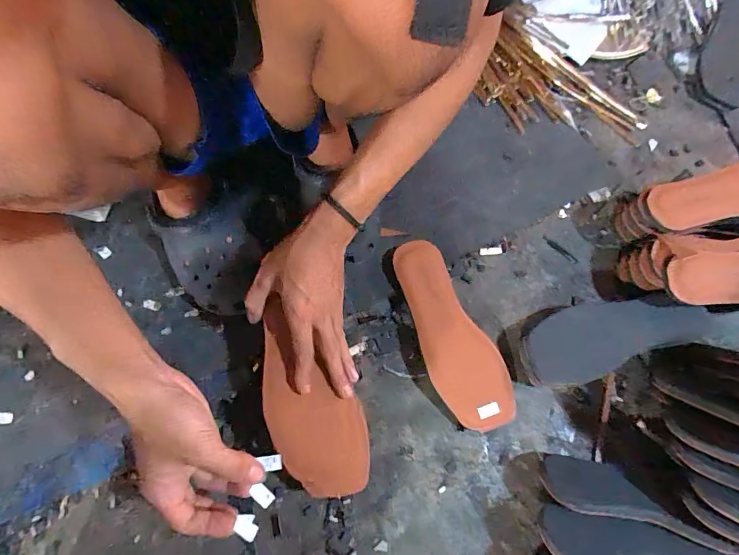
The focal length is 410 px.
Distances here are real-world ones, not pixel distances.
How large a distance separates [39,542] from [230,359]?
0.273 m

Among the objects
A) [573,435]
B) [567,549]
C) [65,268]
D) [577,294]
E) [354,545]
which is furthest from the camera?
[577,294]

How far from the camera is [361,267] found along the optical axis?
21.01 inches

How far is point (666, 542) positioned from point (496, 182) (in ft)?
1.512

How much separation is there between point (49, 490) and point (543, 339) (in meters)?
0.603

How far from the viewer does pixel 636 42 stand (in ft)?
2.307

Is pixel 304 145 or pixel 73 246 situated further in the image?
pixel 304 145

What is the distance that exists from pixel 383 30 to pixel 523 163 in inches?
18.55

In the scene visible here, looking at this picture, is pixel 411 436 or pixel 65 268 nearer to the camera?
pixel 65 268

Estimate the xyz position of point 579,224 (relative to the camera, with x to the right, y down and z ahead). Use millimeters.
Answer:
(311, -78, 600)

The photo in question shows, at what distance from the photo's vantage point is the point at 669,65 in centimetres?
70.8

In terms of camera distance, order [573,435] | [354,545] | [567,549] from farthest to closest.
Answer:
[573,435] → [354,545] → [567,549]

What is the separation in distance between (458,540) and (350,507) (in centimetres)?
12.3

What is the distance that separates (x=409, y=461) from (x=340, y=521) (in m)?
0.099

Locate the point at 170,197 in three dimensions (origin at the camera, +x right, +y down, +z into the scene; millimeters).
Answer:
(-242, -97, 493)

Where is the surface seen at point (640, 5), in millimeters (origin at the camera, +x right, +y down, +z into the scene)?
(478, -479, 715)

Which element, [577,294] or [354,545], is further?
[577,294]

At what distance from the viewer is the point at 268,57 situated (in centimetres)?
30.3

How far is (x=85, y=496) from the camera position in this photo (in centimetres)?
45.6

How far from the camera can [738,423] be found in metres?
0.412

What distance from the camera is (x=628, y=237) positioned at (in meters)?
0.558

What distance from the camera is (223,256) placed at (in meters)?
0.499

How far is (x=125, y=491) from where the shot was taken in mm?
458
